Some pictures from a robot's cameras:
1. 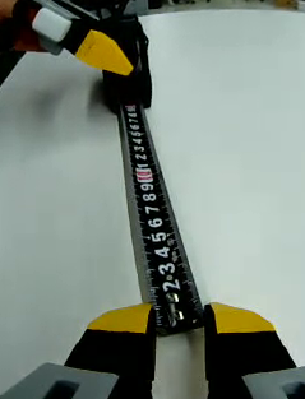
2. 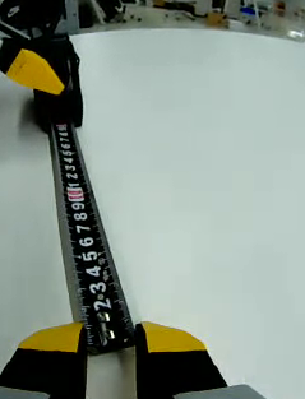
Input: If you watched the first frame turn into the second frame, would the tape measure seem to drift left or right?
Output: left
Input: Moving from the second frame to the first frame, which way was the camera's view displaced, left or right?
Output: left
